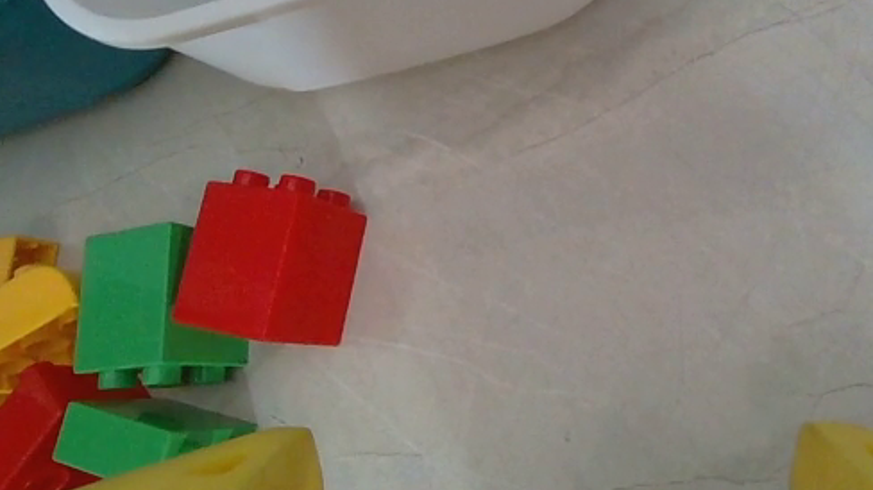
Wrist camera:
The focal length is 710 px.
**Question:** Is the red lego at (274, 253) less or more of a hazard to an arm working on the right side of the view than to one on the left?
**Answer:** Less

**Question:** If the robot shifts sideways to the camera's left, does it go away from or toward the red lego at (274, 253)?
**Answer:** Toward

**Question:** Suppose I mirror this picture across its vertical axis. Would the green brick at (127, 342) then appear on the right or left?
**Answer:** Right

**Question:** If a scanner read this picture from top to bottom, which of the red lego at (274, 253) or the green brick at (127, 342) would get scanned first?
**Answer:** The red lego

